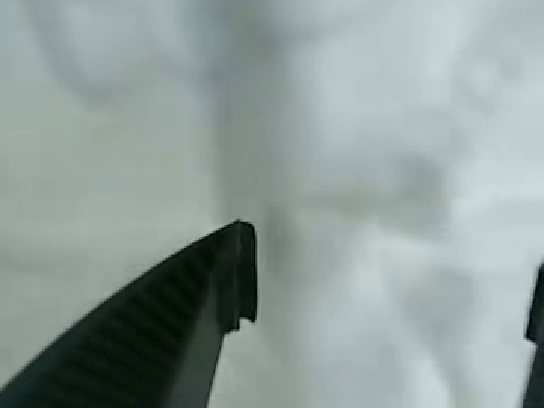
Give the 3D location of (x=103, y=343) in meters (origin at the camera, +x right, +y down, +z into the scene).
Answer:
(-0.024, 0.020, 0.101)

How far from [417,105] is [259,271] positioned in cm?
4.8

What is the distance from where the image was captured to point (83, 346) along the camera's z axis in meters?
0.100

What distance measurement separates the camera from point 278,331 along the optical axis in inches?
5.94

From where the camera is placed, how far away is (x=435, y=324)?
0.513ft

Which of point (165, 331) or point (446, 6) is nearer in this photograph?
point (165, 331)

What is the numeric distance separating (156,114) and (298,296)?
1.94 inches

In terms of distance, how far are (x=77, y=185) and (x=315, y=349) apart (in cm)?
6.2

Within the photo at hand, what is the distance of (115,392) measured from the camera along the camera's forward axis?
92 mm

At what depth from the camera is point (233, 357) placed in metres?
0.153

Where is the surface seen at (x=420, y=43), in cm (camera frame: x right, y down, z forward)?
(3.0, -3.3, 13.6)

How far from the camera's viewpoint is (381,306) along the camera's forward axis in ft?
0.500

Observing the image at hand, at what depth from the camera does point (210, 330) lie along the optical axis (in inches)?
4.44

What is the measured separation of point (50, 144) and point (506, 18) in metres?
0.097

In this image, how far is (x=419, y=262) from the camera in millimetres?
152

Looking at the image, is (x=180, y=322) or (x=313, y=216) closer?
(x=180, y=322)

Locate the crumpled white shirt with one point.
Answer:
(312, 76)

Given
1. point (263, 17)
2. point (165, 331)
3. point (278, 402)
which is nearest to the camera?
point (165, 331)
